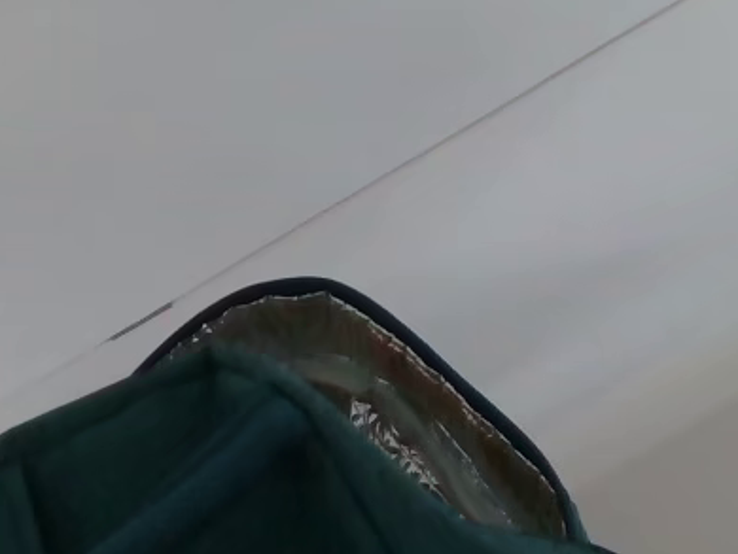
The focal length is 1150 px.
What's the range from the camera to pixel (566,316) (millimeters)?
around 1061 millimeters

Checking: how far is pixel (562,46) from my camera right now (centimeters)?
around 69.7 centimeters

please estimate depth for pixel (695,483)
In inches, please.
around 66.4 inches

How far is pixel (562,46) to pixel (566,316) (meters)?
around 0.407 meters

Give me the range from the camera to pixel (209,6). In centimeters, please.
around 51.3 centimeters

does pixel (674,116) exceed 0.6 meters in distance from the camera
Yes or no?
yes

